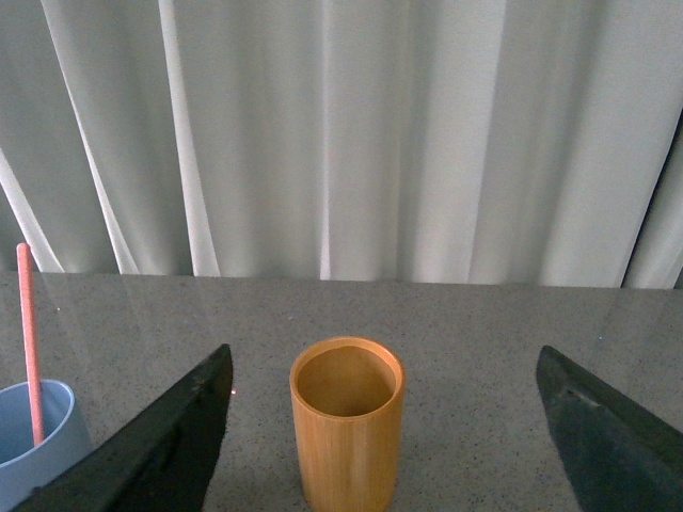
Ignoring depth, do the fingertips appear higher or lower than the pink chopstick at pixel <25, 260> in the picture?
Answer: lower
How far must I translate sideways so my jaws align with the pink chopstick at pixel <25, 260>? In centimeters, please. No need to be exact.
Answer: left 25
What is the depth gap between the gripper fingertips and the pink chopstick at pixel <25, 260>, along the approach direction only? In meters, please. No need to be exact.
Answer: 0.20
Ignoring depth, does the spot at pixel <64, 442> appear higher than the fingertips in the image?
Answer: no
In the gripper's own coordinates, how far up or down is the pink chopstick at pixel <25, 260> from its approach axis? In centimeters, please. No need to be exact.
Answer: down 9
